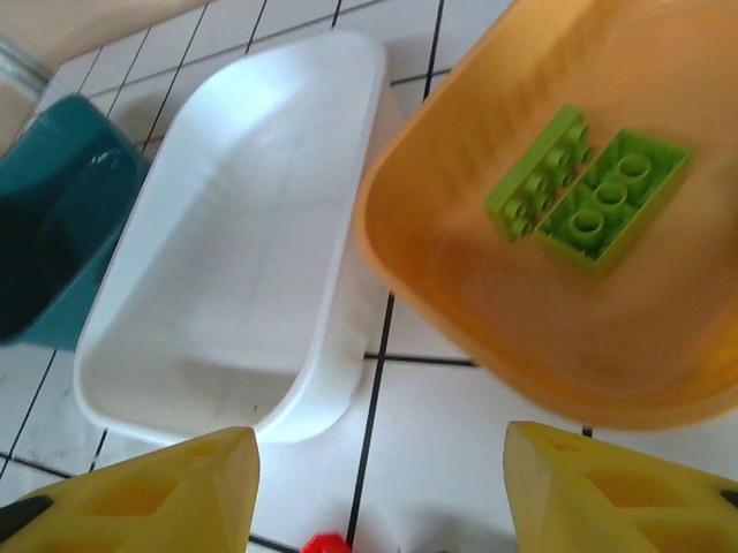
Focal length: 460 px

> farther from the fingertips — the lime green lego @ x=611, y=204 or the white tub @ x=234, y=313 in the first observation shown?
white tub
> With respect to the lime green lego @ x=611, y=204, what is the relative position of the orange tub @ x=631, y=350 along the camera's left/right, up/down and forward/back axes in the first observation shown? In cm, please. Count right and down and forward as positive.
[0.1, 6.4, -1.4]
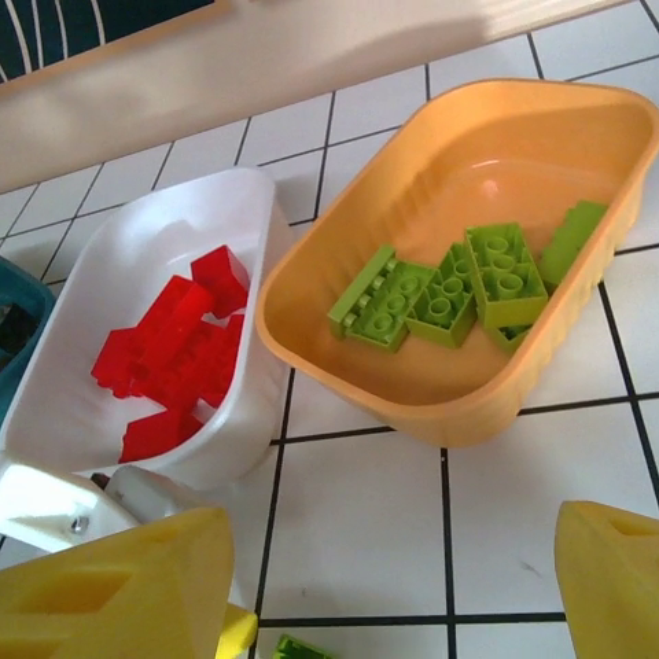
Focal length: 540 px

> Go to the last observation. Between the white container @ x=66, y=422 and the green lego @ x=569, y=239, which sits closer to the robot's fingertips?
green lego
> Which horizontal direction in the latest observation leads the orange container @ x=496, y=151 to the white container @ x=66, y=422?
left
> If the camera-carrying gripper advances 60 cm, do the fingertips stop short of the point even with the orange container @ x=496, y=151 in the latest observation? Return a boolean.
false
